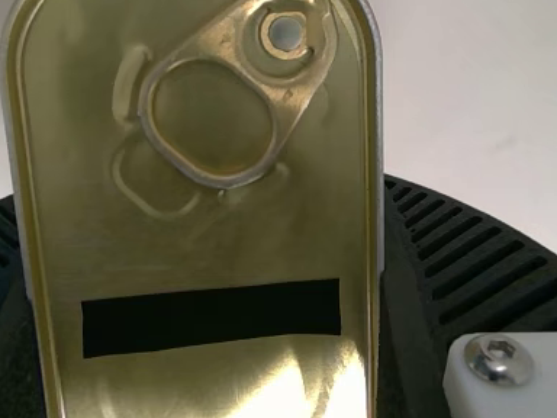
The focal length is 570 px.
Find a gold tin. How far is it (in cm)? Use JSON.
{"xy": [192, 82], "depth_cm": 8.0}
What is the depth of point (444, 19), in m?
0.18
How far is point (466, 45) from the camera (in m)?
0.19
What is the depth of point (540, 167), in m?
0.20
